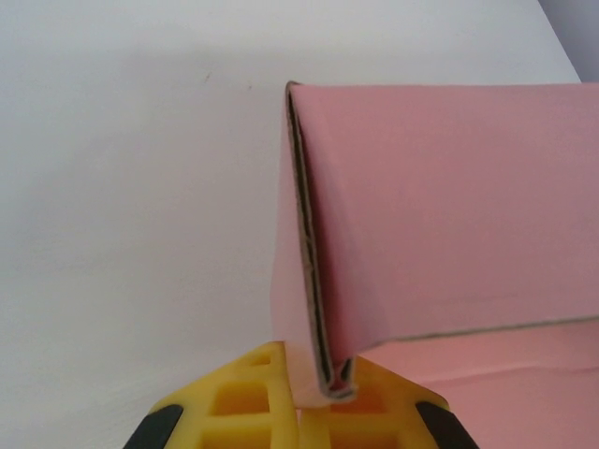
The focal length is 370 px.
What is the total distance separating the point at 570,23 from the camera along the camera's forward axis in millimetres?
577

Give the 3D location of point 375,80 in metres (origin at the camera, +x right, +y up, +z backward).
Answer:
(0.089, 0.160, -0.407)

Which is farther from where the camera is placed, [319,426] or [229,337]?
[229,337]

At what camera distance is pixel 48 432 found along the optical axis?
0.221 m

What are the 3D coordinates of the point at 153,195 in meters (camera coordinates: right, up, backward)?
(-0.111, 0.023, -0.287)

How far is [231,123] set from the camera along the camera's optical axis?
0.330 meters

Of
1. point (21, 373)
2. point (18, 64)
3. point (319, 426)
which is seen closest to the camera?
point (319, 426)

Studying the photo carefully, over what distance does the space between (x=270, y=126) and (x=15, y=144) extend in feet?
0.653

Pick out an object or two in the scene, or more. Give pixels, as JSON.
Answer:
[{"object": "paper box", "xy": [440, 215]}]

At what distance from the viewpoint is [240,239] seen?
0.298 m

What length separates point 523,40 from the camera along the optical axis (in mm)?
536

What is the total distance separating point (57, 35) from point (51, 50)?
0.016 m

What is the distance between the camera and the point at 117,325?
0.250 meters

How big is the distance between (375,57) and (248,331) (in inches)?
13.09

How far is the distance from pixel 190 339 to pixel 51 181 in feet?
0.505

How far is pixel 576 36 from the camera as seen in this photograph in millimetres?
571

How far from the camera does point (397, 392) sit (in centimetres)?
6.7

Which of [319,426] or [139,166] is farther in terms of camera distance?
[139,166]
